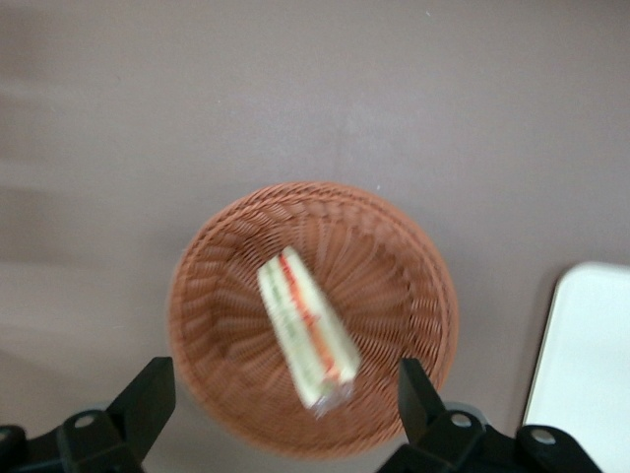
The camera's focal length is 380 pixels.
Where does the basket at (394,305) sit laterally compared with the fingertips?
right by 97 millimetres
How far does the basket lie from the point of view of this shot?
roughly 417 millimetres
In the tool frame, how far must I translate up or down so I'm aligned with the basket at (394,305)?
down by 60 millimetres
